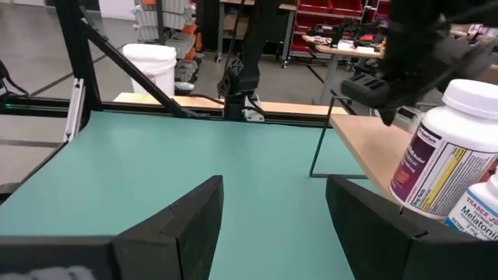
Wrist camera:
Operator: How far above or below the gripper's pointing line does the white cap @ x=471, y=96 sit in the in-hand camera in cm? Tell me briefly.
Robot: A correction of 2 centimetres up.
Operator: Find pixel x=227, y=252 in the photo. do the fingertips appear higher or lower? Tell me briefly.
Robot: In the photo, the fingertips appear higher than pixel x=227, y=252.
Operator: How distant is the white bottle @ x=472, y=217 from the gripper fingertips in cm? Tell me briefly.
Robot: I estimate 20 centimetres.
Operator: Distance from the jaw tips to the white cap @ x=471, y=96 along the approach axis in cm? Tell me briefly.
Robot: That'd be 11 centimetres.
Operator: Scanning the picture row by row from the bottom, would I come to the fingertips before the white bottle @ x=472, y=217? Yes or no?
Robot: No.
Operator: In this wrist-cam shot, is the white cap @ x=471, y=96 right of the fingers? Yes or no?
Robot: yes
